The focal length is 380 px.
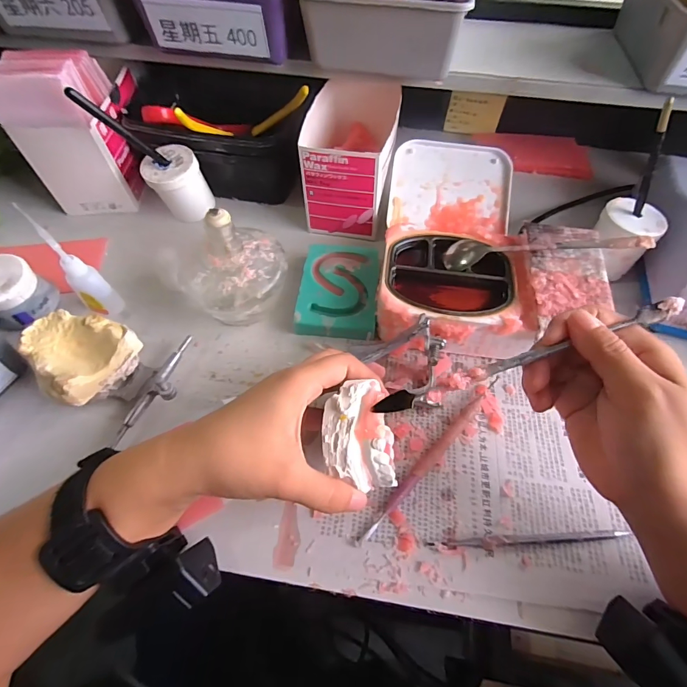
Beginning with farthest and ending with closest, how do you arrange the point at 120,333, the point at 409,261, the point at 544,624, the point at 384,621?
the point at 384,621 > the point at 409,261 > the point at 120,333 > the point at 544,624

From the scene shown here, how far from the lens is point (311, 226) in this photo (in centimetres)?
43.3

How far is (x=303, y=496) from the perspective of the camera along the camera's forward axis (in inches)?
8.43

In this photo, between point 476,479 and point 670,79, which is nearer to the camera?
point 476,479

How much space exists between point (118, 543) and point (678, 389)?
0.995ft

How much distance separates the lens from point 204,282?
1.073 feet

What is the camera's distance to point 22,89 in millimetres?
343

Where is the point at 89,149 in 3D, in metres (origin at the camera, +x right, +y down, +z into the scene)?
(-0.263, -0.203, 0.402)

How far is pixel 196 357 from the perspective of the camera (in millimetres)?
353

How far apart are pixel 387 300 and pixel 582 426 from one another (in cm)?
16.4

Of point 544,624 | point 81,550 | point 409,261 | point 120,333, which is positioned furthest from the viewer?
point 409,261

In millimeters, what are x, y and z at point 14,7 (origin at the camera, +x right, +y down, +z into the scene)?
(-339, -348, 393)

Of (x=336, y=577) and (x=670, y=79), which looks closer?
(x=336, y=577)

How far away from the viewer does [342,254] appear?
15.55 inches

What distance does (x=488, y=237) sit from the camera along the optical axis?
358 millimetres

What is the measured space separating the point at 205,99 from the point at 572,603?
0.677 metres

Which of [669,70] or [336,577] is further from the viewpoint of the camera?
[669,70]

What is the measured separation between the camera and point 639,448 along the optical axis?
18.8 centimetres

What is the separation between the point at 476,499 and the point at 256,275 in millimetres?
247

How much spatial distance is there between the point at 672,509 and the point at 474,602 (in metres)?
0.134

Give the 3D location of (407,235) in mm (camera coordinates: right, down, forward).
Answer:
(63, -105, 364)

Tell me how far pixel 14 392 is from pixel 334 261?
297mm

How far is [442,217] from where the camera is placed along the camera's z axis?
1.299 ft
